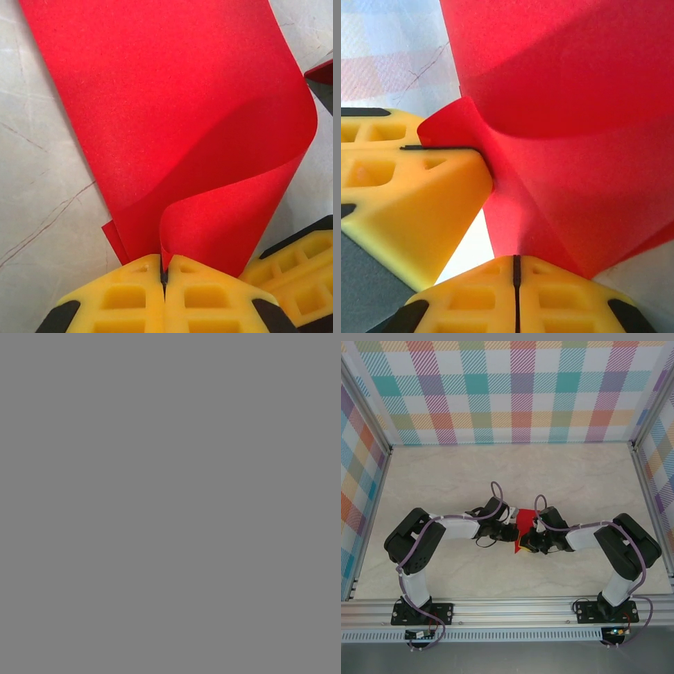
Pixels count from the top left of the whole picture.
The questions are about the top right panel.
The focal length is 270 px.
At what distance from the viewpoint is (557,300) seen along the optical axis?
7.0 cm

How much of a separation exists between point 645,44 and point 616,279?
0.051 m

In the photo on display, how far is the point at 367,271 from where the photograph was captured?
64mm

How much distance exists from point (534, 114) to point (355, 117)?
0.060m

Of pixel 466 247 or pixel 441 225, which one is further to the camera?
pixel 466 247

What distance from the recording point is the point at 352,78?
0.185 metres

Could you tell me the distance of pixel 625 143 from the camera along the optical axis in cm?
4.8

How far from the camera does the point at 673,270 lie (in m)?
0.051

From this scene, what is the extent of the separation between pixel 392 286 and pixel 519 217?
39mm

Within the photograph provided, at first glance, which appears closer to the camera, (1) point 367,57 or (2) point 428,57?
(2) point 428,57

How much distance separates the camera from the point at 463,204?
0.076 meters

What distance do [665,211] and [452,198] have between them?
4.9 cm

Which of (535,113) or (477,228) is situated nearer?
(535,113)

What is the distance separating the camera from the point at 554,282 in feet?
0.229

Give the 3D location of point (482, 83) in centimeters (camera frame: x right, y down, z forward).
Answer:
(-0.7, -2.2, 7.3)

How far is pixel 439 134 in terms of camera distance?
7.7 centimetres

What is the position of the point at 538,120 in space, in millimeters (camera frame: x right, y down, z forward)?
(7, -10, 62)
